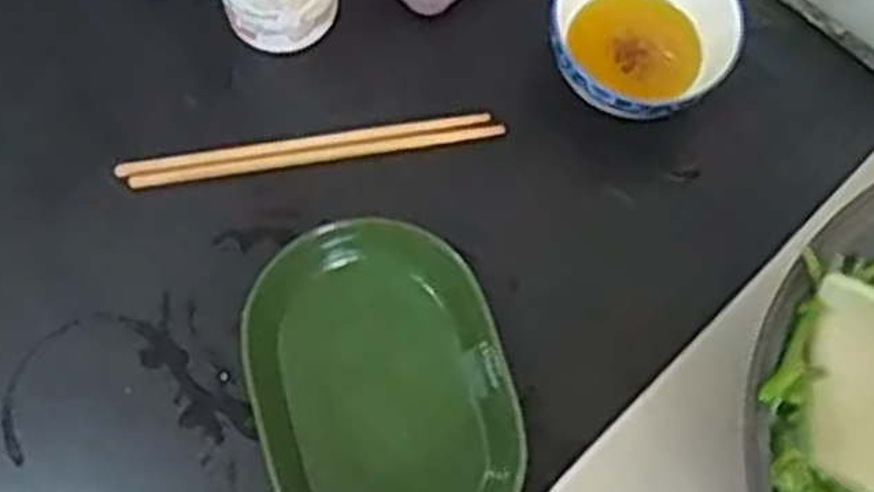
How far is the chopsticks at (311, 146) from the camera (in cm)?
66.0
